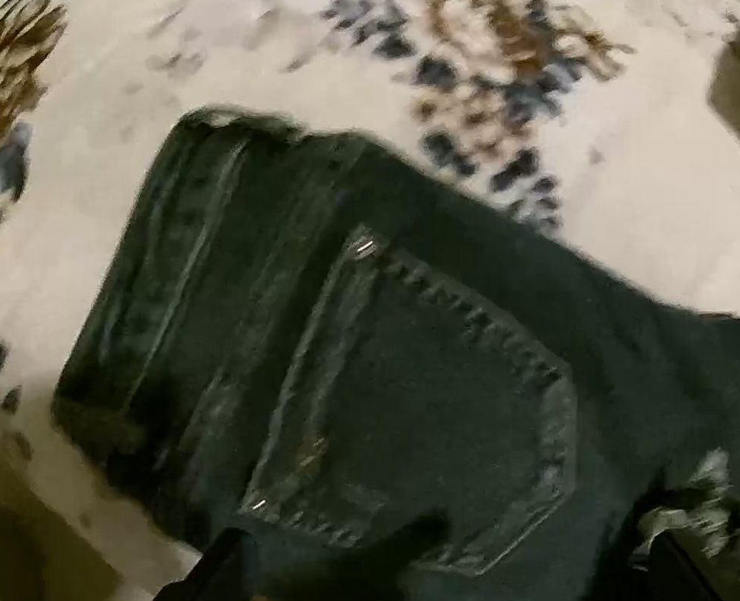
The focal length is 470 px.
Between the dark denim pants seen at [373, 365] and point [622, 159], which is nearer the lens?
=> dark denim pants seen at [373, 365]
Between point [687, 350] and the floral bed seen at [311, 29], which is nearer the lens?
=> point [687, 350]
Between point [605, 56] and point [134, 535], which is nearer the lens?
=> point [134, 535]
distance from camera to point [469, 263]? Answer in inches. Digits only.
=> 7.1
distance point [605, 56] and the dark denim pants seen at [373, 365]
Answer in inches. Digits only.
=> 9.1
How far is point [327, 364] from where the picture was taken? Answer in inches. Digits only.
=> 6.7
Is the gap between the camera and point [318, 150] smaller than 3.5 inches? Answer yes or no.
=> no
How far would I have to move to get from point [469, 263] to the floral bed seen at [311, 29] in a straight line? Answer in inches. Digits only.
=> 6.1
